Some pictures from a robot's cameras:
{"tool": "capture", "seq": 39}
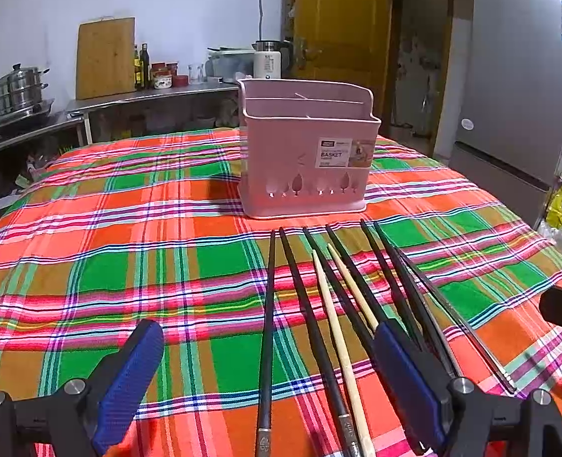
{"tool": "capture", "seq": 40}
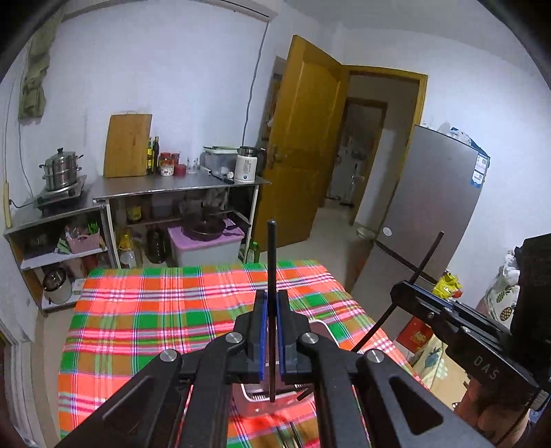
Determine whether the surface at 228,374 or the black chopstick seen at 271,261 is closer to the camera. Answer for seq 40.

surface at 228,374

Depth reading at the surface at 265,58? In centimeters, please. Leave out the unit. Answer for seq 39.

137

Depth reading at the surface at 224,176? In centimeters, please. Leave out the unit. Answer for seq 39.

41

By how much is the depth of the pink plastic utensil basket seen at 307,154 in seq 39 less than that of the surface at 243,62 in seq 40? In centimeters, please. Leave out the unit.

95

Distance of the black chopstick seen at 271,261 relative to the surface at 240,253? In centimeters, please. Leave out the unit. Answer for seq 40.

163

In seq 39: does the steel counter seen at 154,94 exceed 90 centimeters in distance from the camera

yes

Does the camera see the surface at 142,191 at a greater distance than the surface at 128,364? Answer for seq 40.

yes

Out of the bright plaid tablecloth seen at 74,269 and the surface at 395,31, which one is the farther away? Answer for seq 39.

surface at 395,31

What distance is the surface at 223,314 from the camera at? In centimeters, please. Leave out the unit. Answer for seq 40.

45

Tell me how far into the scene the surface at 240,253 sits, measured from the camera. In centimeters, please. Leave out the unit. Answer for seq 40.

172

